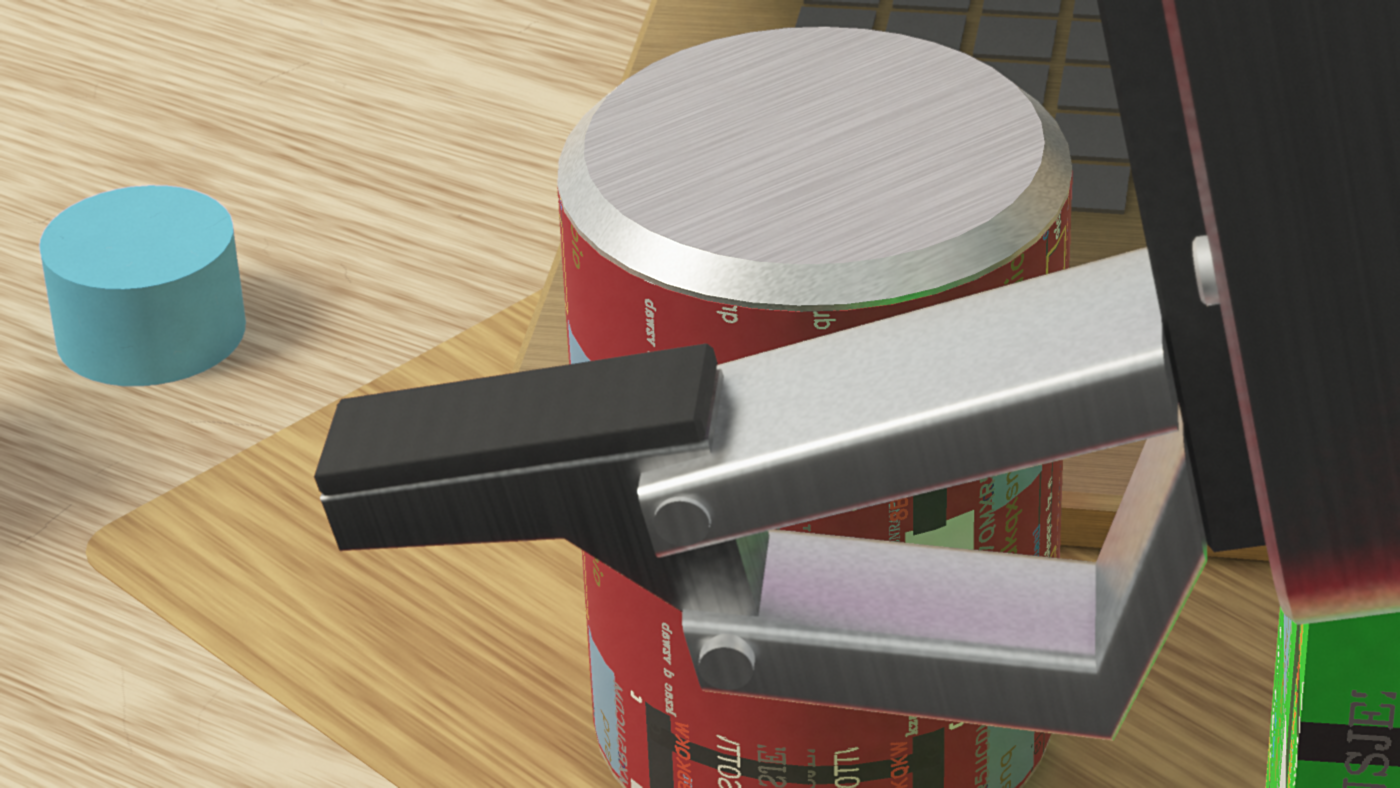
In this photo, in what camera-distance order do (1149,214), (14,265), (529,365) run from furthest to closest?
(14,265)
(529,365)
(1149,214)

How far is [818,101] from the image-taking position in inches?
19.76

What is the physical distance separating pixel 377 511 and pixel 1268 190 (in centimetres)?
8.3

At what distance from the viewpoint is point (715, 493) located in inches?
10.77

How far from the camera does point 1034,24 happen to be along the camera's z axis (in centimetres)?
71.7

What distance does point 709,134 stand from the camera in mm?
495

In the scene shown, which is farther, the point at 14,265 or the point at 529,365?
the point at 14,265

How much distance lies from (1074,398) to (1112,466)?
32.9 cm

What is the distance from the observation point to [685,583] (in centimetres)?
28.3

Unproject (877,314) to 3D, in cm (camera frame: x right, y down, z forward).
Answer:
(2.4, -1.1, 46.7)

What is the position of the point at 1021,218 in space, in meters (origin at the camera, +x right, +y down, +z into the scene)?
(0.045, -0.024, 0.477)

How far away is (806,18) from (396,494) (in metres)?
0.453

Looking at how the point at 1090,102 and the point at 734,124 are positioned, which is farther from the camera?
the point at 1090,102

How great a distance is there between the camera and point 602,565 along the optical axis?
51.6 cm

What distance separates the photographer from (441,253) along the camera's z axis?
67.7 centimetres

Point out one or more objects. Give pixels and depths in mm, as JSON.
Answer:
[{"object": "cylinder", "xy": [143, 285], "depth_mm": 631}]

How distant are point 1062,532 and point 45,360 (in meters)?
0.198

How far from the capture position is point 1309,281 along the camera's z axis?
241 millimetres
